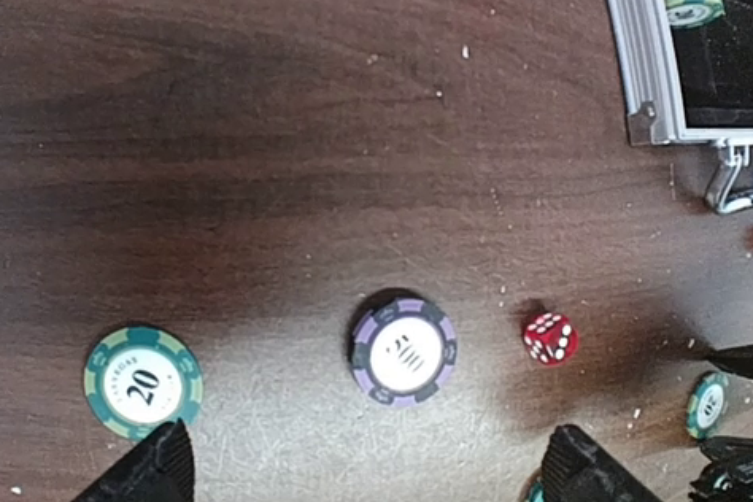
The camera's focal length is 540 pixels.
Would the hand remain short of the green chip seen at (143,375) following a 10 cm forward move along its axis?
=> no
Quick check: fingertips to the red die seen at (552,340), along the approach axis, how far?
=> 8.7 cm
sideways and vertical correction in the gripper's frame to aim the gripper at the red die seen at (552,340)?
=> 7.1 cm right and 4.9 cm down
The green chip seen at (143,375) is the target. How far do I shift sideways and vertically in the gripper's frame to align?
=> 7.3 cm left and 3.5 cm down
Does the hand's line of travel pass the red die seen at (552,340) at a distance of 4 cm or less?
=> no
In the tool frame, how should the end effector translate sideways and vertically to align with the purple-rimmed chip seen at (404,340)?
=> 1.2 cm right and 3.9 cm down
